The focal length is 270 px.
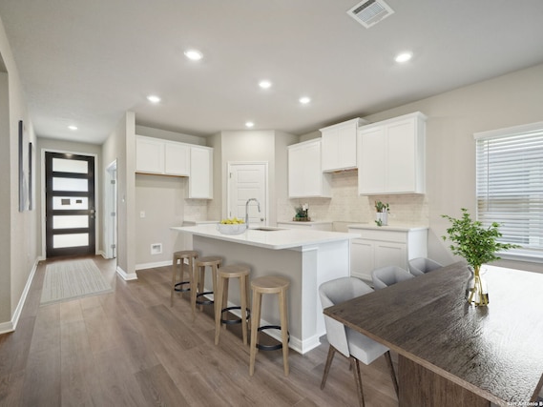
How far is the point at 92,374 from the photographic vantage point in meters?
2.03

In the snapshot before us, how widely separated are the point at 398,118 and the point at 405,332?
3429 millimetres

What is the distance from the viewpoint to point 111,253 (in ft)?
20.5

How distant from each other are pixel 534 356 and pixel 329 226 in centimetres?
423

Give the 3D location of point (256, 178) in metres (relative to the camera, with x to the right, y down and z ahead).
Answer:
(-0.29, -0.50, 5.42)

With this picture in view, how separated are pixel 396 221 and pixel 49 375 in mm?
4264

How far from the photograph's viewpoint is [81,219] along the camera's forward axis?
6678mm

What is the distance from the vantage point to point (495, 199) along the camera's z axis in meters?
3.16

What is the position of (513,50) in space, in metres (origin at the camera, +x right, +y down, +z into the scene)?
(2.38, -1.51, 2.54)

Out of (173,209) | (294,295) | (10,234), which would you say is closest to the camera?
(294,295)

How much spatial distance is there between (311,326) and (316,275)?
1.42ft

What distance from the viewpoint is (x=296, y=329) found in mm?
2291

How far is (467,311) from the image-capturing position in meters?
1.29

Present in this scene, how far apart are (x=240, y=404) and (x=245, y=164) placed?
4.30m

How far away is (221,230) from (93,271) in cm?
364

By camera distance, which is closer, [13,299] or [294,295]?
[294,295]

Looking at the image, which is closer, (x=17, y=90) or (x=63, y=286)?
(x=17, y=90)

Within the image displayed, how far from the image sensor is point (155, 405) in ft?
5.56

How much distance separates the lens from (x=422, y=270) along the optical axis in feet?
8.13

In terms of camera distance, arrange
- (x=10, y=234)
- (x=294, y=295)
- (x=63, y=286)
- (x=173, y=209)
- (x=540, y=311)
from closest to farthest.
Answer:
(x=540, y=311) → (x=294, y=295) → (x=10, y=234) → (x=63, y=286) → (x=173, y=209)

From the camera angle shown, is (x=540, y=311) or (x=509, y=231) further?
(x=509, y=231)

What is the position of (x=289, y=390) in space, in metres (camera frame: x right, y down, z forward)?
(0.12, 1.24, 1.78)

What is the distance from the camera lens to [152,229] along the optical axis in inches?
213
